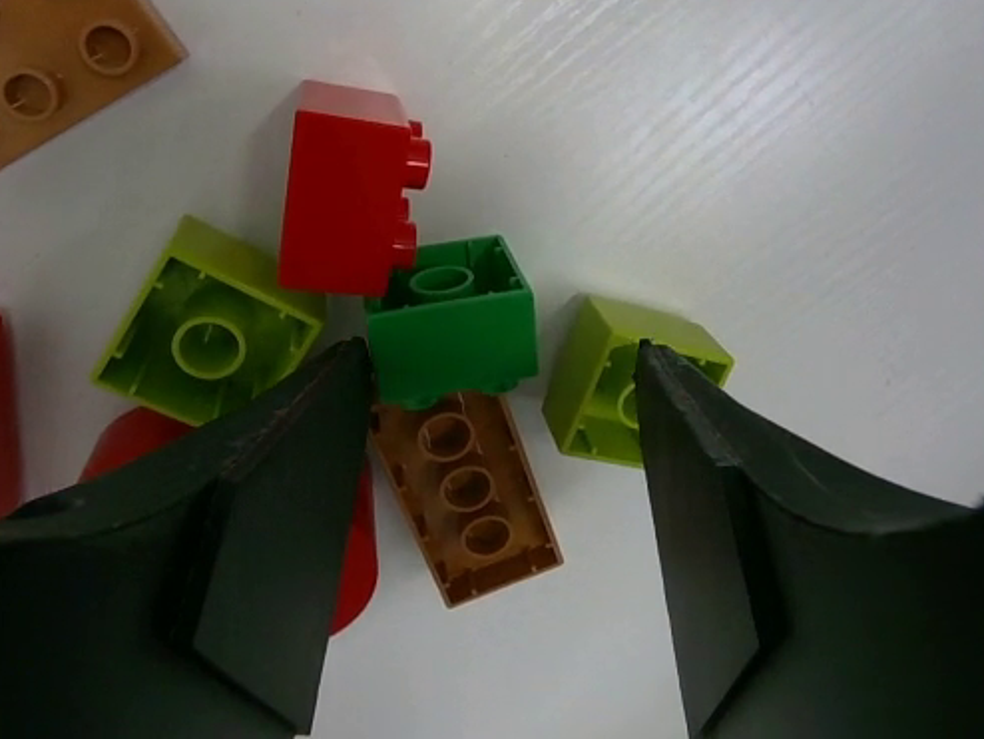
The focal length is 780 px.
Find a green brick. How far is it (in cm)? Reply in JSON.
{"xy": [212, 335], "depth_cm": 15.1}
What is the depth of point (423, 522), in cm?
18.8
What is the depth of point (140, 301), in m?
0.138
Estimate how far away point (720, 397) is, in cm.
11.0
